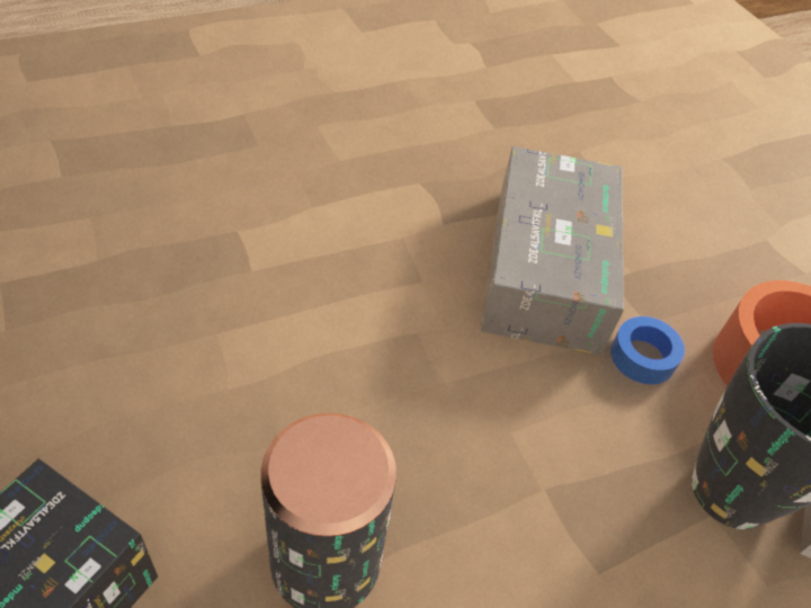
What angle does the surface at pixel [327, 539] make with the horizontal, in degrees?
88
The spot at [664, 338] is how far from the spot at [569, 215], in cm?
11.9
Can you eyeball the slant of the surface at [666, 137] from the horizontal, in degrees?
0
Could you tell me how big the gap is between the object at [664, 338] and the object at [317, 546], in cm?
22.9
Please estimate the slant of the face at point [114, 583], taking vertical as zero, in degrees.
0
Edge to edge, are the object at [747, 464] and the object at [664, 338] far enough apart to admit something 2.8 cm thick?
Yes
